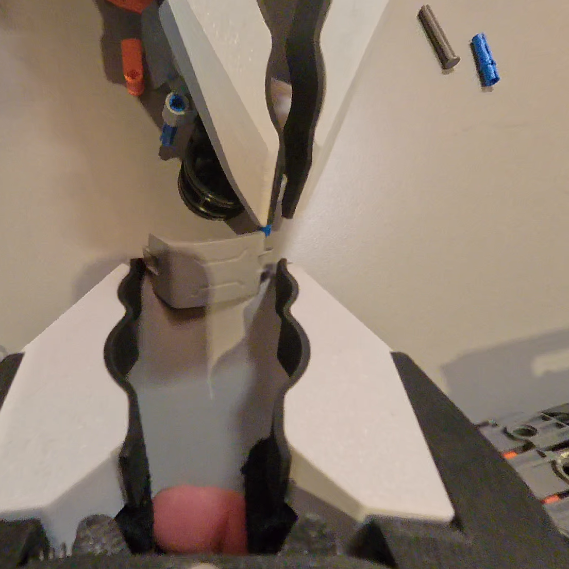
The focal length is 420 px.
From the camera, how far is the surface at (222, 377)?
5.7 inches
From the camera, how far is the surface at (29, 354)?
3.2 inches
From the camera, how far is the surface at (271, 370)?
5.9 inches
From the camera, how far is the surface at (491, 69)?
7.8 inches
